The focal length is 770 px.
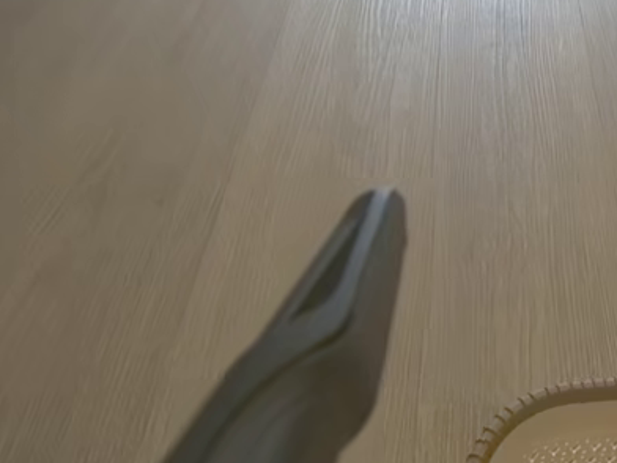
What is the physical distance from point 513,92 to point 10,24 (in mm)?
559

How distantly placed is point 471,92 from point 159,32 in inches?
14.15

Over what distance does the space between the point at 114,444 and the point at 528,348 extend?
11.84 inches

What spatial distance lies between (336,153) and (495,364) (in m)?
0.281

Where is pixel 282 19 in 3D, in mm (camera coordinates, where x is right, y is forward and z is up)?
(-34, 959, 252)

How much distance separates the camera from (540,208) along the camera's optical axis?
2.394 feet

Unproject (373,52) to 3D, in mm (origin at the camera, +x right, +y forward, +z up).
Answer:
(68, 908, 206)

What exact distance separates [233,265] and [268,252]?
29 millimetres

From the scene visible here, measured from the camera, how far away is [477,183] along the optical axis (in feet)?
2.483

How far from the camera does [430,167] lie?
777 millimetres

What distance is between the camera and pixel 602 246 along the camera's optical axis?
2.265ft

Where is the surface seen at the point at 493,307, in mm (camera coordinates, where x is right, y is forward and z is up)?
(151, 660, -67)

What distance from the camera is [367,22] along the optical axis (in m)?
0.948

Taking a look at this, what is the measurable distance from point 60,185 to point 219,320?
0.221 m

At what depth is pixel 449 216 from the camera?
73.2 cm

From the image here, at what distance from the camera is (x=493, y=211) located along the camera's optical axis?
2.404 feet

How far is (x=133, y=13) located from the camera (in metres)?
0.978

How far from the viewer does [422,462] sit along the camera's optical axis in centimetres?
58.2
